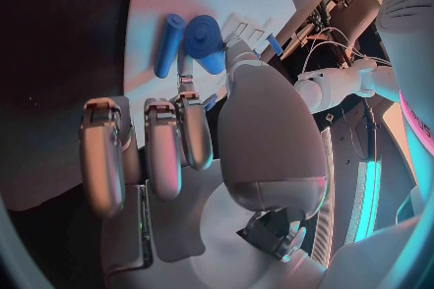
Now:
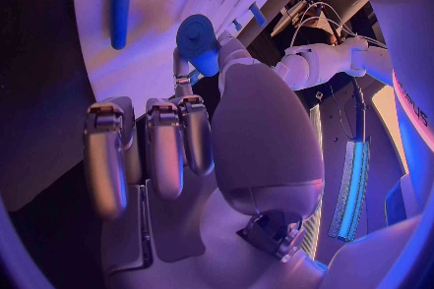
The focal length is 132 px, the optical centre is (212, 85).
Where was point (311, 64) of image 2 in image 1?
[323, 88]
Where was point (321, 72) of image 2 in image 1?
[332, 95]
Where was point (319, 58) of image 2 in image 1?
[330, 82]
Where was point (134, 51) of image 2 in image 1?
[169, 78]
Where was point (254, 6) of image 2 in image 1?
[271, 36]
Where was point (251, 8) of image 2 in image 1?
[268, 38]
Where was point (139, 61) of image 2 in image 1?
[171, 87]
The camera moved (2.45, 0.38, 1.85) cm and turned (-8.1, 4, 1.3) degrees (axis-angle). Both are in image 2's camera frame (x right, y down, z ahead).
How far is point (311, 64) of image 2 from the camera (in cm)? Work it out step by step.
Match in image 1: (323, 88)
Lens distortion: too large to triangulate
Depth by eye ≈ 31.9 cm
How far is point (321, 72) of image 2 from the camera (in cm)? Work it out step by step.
Match in image 1: (332, 95)
Lens distortion: too large to triangulate
Depth by eye ≈ 31.5 cm
